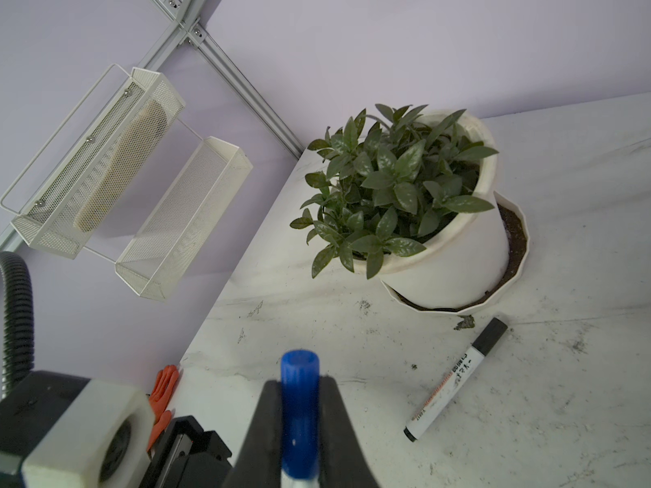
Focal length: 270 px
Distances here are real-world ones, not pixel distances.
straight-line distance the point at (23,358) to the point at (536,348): 35 centimetres.
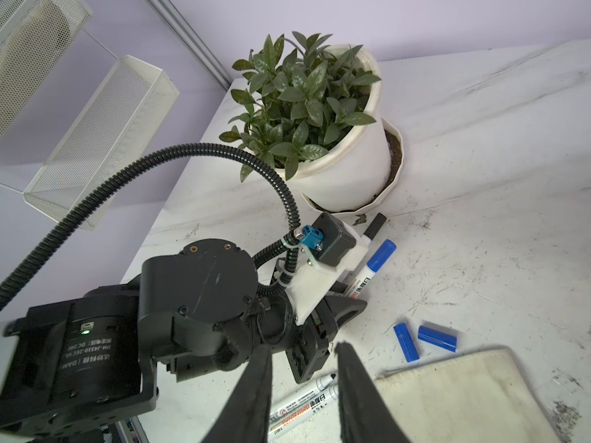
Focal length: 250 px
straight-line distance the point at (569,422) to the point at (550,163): 22 centimetres.
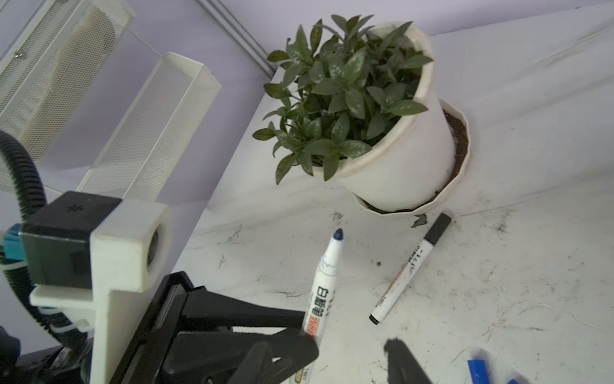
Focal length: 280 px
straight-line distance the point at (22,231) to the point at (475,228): 33 centimetres.
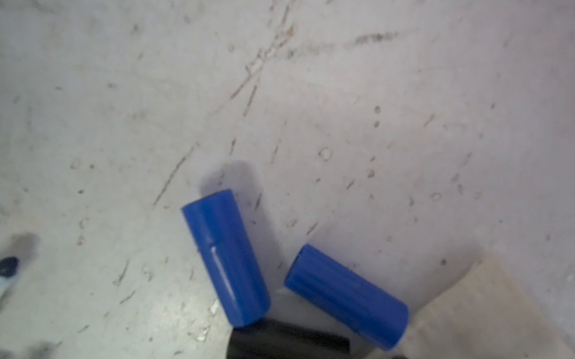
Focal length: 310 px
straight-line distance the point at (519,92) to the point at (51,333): 16 centimetres.
